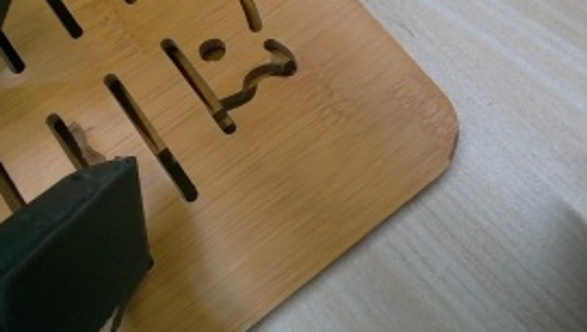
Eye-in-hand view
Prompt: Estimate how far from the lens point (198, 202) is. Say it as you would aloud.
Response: Ten centimetres

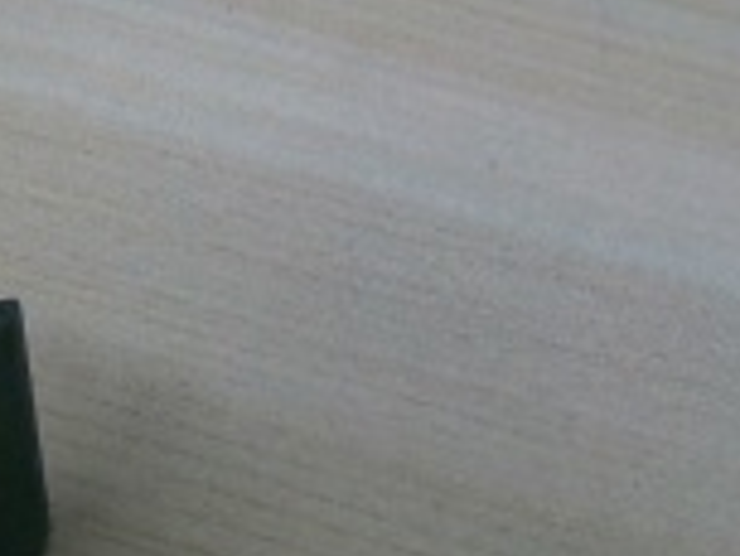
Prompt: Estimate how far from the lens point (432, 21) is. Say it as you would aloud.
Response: Twelve centimetres

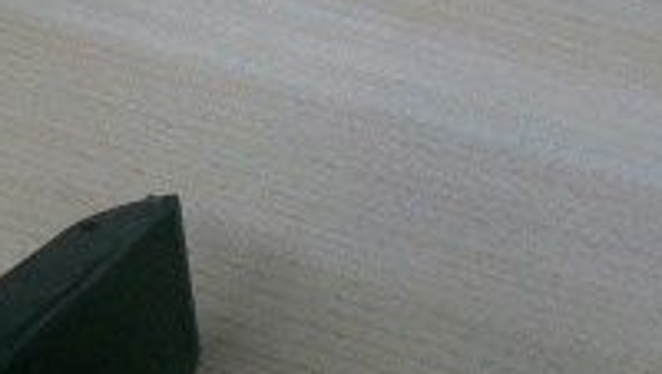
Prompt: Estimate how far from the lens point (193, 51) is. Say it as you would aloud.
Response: Thirteen centimetres

